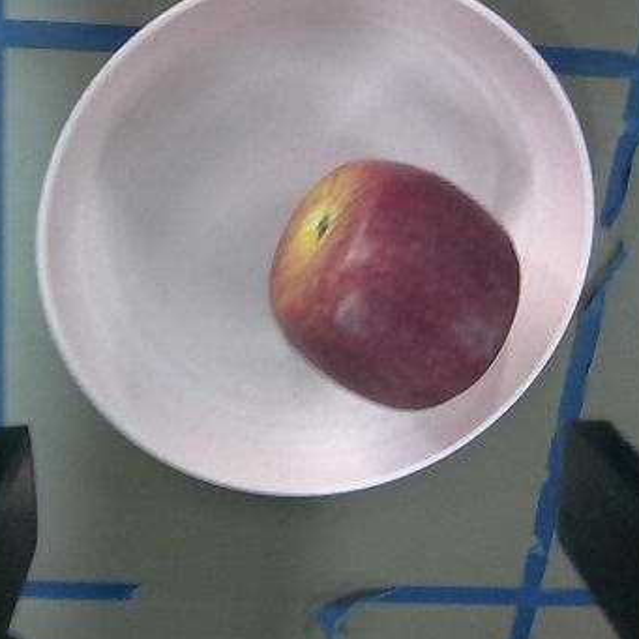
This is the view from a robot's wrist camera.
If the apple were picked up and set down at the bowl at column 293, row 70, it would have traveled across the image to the left.
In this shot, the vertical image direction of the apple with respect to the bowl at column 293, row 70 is down.
